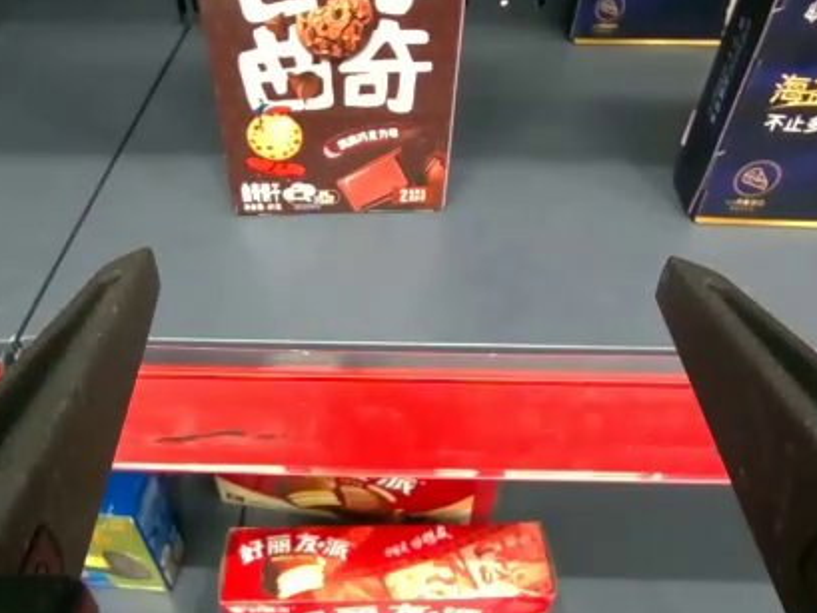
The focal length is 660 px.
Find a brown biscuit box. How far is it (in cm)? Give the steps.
Pixel: (332, 6)
Edges: (214, 73), (456, 73)
Apparent size = 456 - 214 = 242 px
Actual size ~ 8.8 cm
Distance = focal length * actual size / apparent size = 660 * 8.8 / 242 = 24.0 cm
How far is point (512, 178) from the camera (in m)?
0.302
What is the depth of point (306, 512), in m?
0.614
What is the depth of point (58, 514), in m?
0.083
